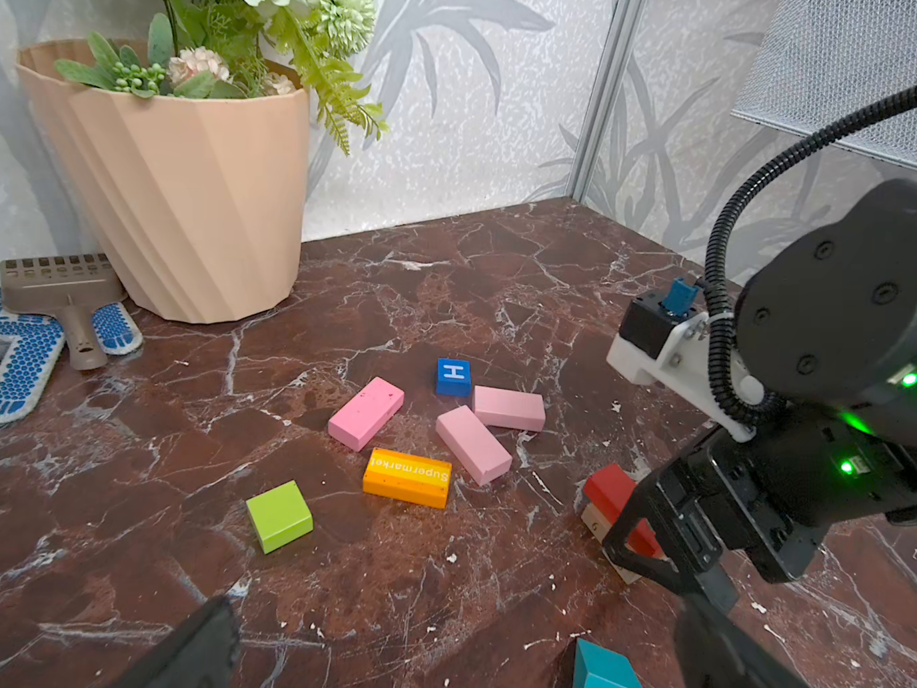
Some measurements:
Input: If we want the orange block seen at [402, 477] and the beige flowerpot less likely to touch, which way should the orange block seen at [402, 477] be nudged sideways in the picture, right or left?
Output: Right.
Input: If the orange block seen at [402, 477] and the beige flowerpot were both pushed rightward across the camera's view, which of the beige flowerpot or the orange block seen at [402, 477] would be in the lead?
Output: The orange block.
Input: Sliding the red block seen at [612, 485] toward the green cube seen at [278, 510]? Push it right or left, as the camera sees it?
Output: Left.
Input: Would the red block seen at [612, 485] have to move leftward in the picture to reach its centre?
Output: Yes.
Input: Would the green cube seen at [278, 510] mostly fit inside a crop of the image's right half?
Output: No.
